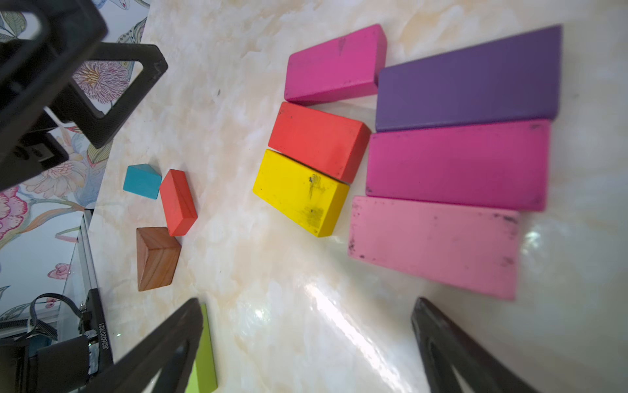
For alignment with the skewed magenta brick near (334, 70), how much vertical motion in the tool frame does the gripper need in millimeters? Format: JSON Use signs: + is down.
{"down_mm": -88}

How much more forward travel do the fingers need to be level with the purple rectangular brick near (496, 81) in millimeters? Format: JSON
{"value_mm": 26}

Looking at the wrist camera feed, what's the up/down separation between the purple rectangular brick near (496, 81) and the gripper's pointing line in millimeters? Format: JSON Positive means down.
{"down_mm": -85}

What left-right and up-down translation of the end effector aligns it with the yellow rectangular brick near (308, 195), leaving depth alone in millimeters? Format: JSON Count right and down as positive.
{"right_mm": 0, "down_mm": -29}

